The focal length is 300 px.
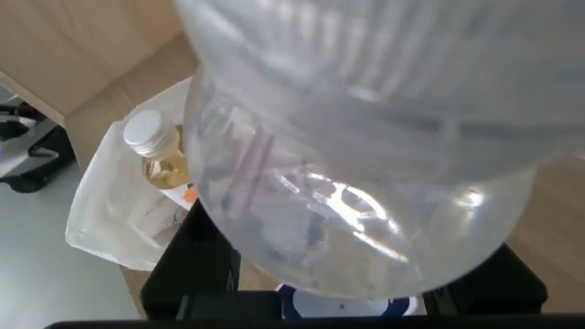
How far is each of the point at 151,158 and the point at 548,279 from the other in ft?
1.24

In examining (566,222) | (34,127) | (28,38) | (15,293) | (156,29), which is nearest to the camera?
(566,222)

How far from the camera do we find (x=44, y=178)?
1685 mm

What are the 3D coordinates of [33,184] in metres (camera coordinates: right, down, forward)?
(-1.439, 0.116, 1.654)

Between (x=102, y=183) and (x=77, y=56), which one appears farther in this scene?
(x=77, y=56)

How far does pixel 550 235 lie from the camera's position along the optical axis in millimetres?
296

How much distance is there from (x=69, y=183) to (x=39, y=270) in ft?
1.60

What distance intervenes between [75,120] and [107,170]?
1.274ft

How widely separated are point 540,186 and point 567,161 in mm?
47

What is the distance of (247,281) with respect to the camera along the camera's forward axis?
345 mm

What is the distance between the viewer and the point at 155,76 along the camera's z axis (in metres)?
0.61

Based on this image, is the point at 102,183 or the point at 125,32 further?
the point at 125,32

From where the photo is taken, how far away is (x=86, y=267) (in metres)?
1.36

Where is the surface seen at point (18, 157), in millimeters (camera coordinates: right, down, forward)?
(-1418, -30, 1544)

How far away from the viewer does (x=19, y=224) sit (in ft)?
5.16

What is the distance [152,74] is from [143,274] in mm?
417

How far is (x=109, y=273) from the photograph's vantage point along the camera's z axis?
131.7 cm

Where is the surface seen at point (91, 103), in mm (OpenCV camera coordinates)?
(-416, -124, 619)

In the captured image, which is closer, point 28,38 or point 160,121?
point 160,121

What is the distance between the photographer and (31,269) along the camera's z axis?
1404 millimetres

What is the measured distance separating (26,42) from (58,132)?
141.1 cm

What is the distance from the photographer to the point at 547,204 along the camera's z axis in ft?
1.02

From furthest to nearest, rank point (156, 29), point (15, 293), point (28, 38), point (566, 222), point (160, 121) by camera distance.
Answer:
1. point (15, 293)
2. point (156, 29)
3. point (28, 38)
4. point (566, 222)
5. point (160, 121)
